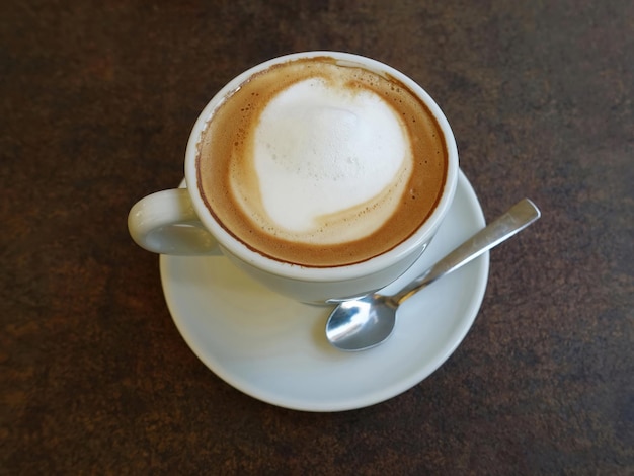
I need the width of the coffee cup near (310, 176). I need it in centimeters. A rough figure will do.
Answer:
approximately 9 centimetres
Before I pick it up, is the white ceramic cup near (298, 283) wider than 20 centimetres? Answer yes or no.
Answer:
no
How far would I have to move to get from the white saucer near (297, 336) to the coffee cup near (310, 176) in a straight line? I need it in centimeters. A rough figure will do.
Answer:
approximately 8 centimetres
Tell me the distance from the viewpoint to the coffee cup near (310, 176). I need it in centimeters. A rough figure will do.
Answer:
approximately 32 centimetres
